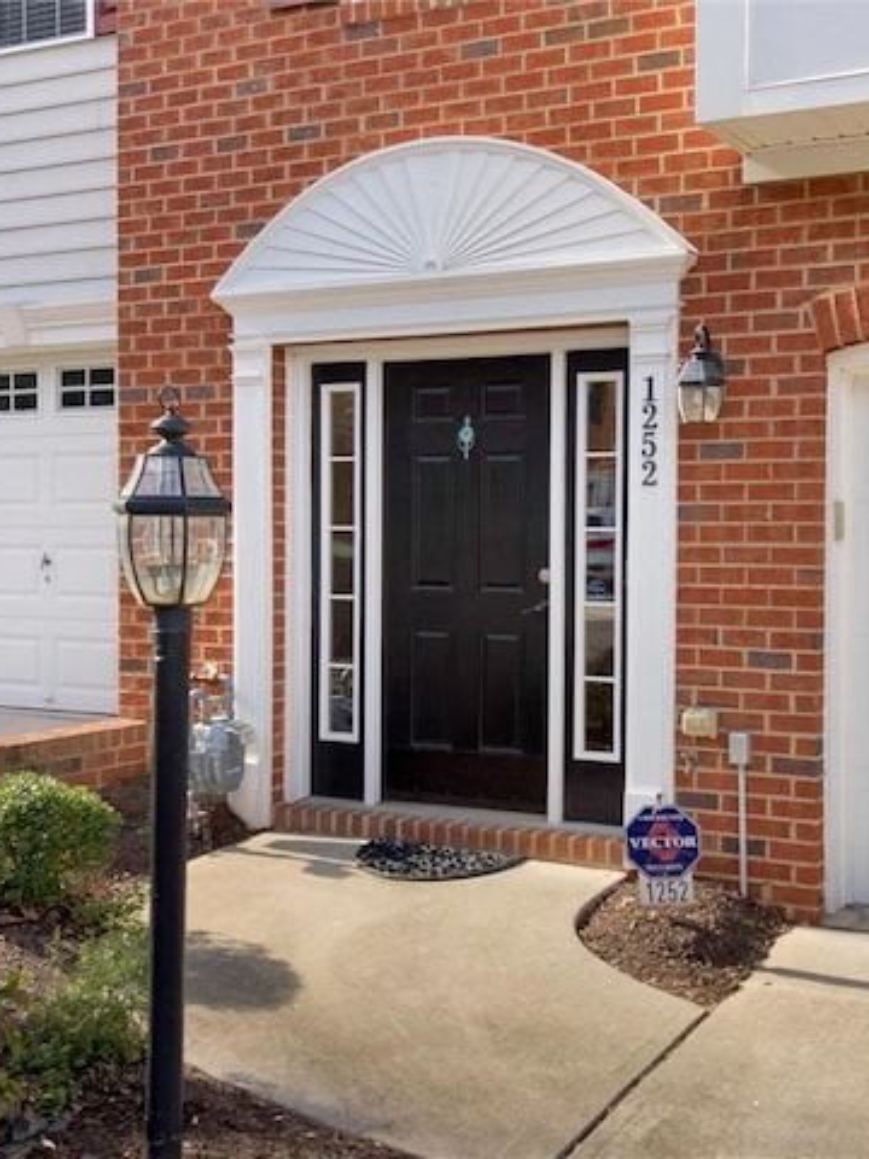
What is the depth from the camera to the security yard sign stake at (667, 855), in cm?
466.0
